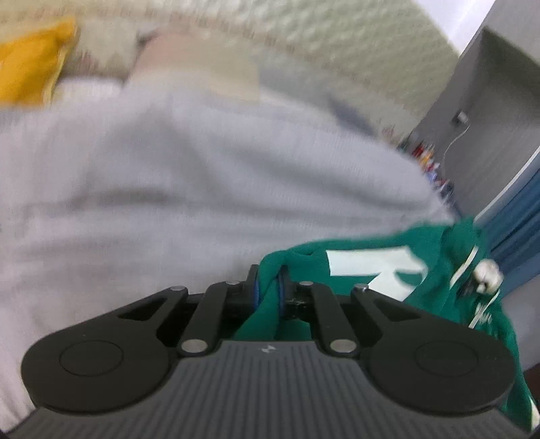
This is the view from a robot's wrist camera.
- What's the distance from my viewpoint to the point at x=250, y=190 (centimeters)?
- ~32.3 cm
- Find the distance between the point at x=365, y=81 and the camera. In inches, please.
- ~27.7 in
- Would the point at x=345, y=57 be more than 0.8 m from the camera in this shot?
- no
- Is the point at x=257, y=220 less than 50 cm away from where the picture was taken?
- yes
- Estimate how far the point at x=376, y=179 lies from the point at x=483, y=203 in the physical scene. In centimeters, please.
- ~115.8 cm
